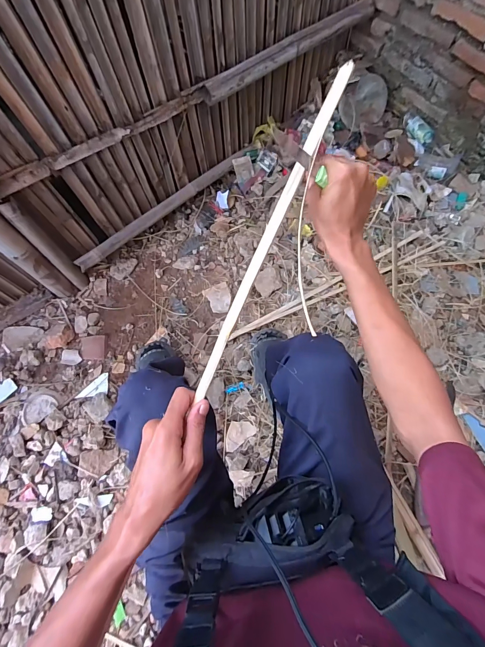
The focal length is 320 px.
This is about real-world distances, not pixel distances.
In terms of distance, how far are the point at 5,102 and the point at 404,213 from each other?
4.245 feet

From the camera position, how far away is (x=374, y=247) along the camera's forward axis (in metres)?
1.194

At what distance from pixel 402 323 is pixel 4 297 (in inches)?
50.11

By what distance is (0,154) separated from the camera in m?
0.780

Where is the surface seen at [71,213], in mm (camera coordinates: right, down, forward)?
(-544, -350, 1001)

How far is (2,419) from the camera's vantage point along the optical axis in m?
1.035

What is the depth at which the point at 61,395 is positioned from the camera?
1054 mm

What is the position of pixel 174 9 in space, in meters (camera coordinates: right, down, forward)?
(-0.174, -0.808, 0.812)

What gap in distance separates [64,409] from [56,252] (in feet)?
1.705

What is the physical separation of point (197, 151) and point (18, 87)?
0.589m

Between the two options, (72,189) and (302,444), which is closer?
(302,444)

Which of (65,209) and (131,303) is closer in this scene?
(65,209)

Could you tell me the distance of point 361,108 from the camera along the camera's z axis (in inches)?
52.73

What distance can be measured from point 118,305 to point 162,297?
0.169 m

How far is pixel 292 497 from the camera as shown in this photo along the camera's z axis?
457 mm

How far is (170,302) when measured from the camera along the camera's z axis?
1.172 meters

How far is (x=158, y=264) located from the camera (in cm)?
124.4

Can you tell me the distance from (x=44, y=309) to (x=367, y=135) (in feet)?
4.793

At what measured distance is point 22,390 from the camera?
3.528 feet

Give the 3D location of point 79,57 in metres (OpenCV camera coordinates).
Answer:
(-0.389, -0.633, 0.751)

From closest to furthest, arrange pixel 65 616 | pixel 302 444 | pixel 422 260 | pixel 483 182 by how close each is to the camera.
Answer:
1. pixel 65 616
2. pixel 302 444
3. pixel 422 260
4. pixel 483 182

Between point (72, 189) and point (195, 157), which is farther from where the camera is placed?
point (195, 157)

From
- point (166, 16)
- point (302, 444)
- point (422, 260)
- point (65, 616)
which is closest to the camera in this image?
point (65, 616)
